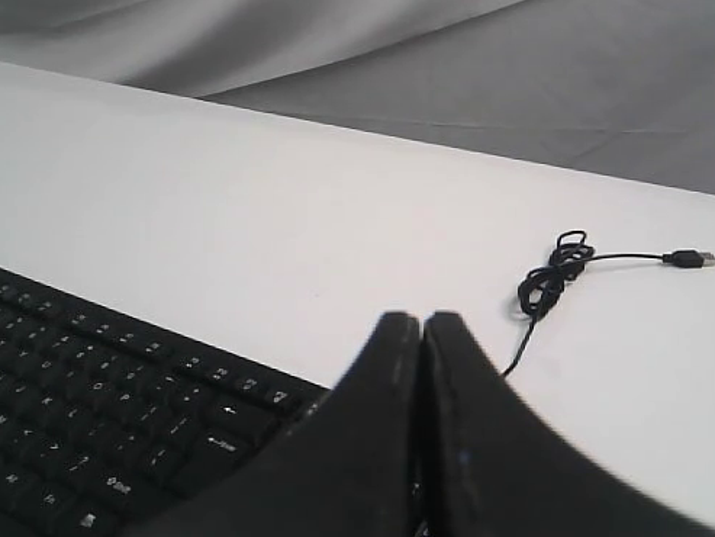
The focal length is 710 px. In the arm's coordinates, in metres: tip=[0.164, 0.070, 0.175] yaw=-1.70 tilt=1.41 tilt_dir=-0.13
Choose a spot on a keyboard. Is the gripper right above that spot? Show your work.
Keyboard: pixel (79, 418)
Spot straight below the gripper: below the picture
Offset right in the picture ≈ -0.160 m
Offset up in the picture ≈ 0.168 m
Picture right, in the arm's axes = (cos(yaw), sin(yaw)) = (cos(-1.70), sin(-1.70)) = (-0.129, -0.992)
Picture up, in the arm's axes = (-sin(yaw), cos(yaw)) = (0.992, -0.129)
Move = offset right * picture right + offset up * picture up = -0.160 * (-0.129, -0.992) + 0.168 * (0.992, -0.129) = (0.187, 0.137) m
Goal = tip + move = (0.164, 0.070) + (0.187, 0.137) = (0.351, 0.207) m
Distance to move = sqrt(0.187^2 + 0.137^2) = 0.232 m
Lined up (within 0.02 m)? 0.232 >= 0.02, so no
